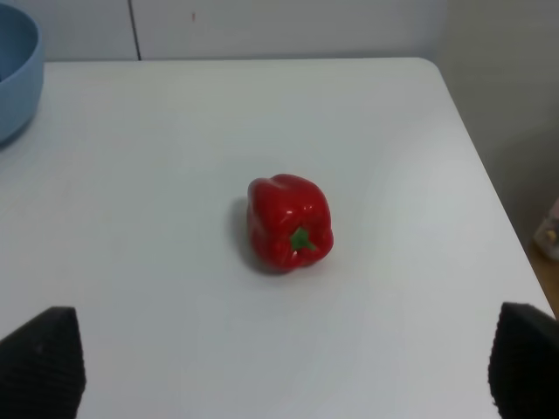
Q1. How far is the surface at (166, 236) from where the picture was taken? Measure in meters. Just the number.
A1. 0.482

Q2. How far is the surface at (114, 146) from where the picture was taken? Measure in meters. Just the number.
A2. 0.556

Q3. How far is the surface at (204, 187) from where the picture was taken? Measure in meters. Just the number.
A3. 0.525

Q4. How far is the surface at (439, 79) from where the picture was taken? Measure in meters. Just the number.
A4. 0.664

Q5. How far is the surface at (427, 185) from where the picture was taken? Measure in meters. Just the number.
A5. 0.540

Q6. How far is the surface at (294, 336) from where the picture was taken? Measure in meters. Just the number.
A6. 0.423

